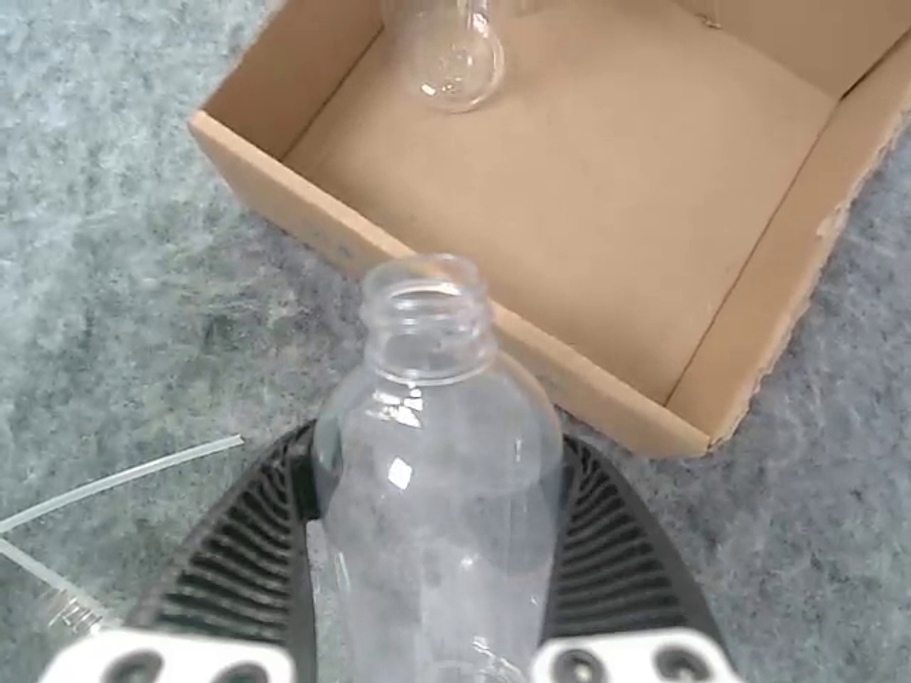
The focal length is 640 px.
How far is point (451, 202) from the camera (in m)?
0.224
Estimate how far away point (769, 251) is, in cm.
20.6
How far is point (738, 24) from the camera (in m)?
0.236
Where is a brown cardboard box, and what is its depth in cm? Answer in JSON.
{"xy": [662, 170], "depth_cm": 23.0}
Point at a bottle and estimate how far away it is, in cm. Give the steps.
Pixel: (437, 441)
Edge pixels: (316, 468), (560, 468)
Size in the image = 560 - 316 = 244 px
Real size ≈ 4.4 cm
Distance = focal length * real size / size in the image = 640 * 4.4 / 244 = 11.5 cm
